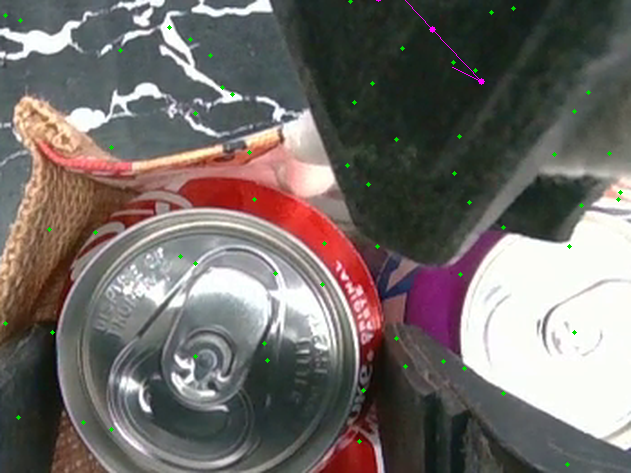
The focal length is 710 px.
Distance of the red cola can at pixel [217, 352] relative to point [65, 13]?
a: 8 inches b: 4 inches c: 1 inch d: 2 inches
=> a
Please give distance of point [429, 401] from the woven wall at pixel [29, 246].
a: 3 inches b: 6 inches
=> a
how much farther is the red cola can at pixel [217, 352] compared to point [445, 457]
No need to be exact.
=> 1 inch
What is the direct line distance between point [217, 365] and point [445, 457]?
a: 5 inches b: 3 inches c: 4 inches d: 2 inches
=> d
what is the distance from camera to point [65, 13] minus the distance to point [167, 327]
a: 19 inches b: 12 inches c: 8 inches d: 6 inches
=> d
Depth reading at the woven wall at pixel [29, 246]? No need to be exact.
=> 5 inches
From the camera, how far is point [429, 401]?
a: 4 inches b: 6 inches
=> a
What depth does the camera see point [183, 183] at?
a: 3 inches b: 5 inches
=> b
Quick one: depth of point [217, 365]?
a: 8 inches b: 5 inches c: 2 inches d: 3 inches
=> b
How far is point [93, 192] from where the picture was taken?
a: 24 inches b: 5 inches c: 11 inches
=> b
